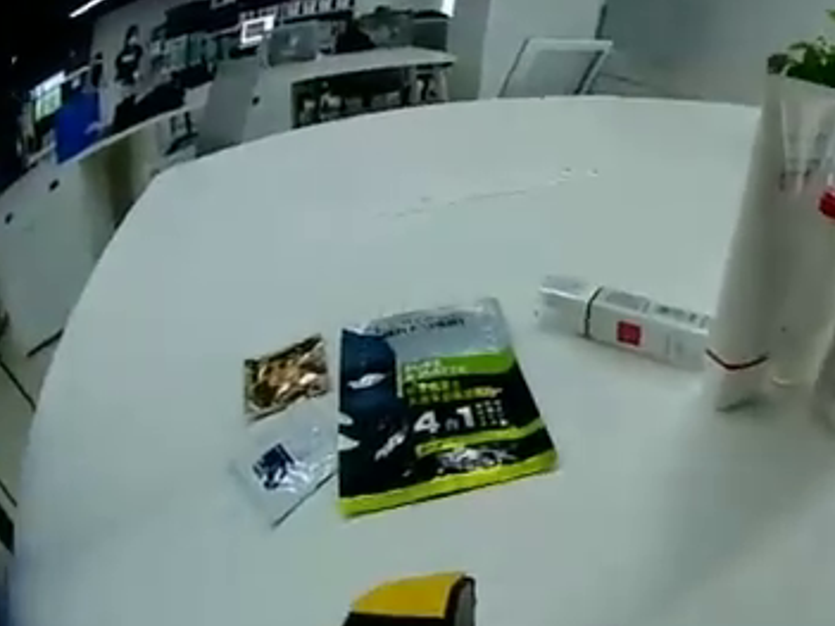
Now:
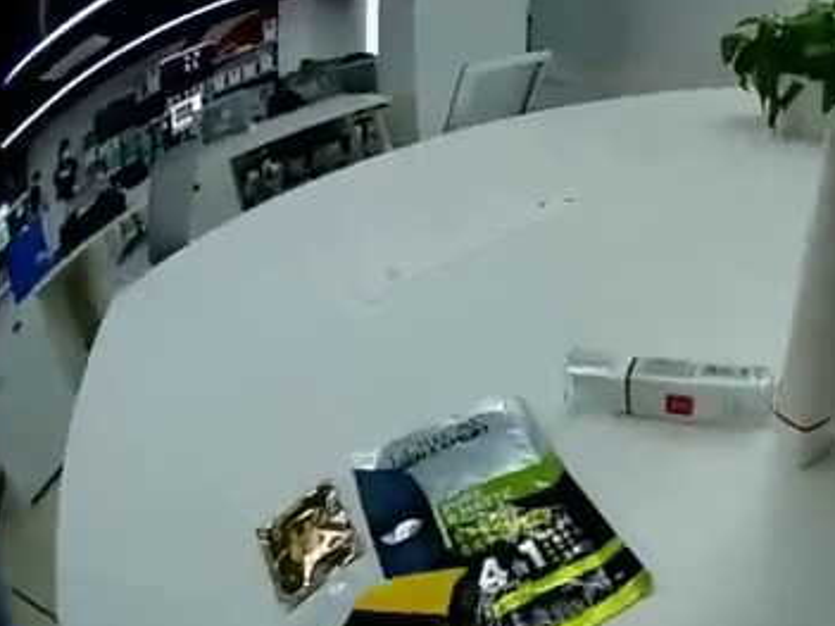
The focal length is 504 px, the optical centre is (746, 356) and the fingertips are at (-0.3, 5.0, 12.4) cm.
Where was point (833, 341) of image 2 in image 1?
[761, 289]
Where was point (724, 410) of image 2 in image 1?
[667, 347]
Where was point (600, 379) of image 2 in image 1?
[566, 301]
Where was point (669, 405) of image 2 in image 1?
[620, 333]
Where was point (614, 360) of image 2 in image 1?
[582, 287]
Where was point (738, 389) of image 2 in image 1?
[684, 331]
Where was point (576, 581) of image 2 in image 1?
[495, 444]
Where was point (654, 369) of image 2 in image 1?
[614, 299]
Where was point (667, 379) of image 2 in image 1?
[622, 309]
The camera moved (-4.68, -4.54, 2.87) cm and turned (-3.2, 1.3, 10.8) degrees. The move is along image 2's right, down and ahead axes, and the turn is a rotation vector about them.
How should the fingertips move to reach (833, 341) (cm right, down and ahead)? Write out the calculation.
Same point in image 1: (761, 289)
Lens distortion: small
Without the rotation = (761, 289) rotated by (3.2, -1.3, -10.8) degrees = (734, 260)
Parallax in x = 734 − 833 = -99 px
Pixels from centre = 734 − 746 = -12 px
Depth = (focal length × move right − pixels from centre × move ahead) / parallax = (504 × (-4.68) − (-12) × 2.87) / (-99) = (-2358.72 − (-34.44)) / (-99) = -2324.28 / (-99) = 23.5 cm
Right of the camera = (x − centre x) × depth / focal length = (833 − 746) × 23.5 / 504 = 4.1 cm
Down from the camera = (y − centre y) × depth / focal length = (341 − 356) × 23.5 / 504 = -0.7 cm
From the fingertips = (right, down, depth) − fingertips = (4.1, -0.7, 23.5) − (-0.3, 5.0, 12.4) = (4.4, -5.7, 11.1) cm
Between the fingers? no
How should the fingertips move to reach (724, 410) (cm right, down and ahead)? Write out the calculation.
Same point in image 1: (667, 347)
Lens distortion: small
Without the rotation = (667, 347) rotated by (3.2, -1.3, -10.8) degrees = (652, 335)
Parallax in y = 335 − 410 = -75 px
Pixels from centre = 335 − 356 = -21 px
Depth = (focal length × move down − pixels from centre × move ahead) / parallax = (504 × (-4.54) − (-21) × 2.87) / (-75) = (-2288.16 − (-60.27)) / (-75) = -2227.89 / (-75) = 29.7 cm
Right of the camera = (x − centre x) × depth / focal length = (724 − 746) × 29.7 / 504 = -1.3 cm
Down from the camera = (y − centre y) × depth / focal length = (410 − 356) × 29.7 / 504 = 3.2 cm
From the fingertips = (right, down, depth) − fingertips = (-1.3, 3.2, 29.7) − (-0.3, 5.0, 12.4) = (-1.0, -1.8, 17.3) cm
Between the fingers? no
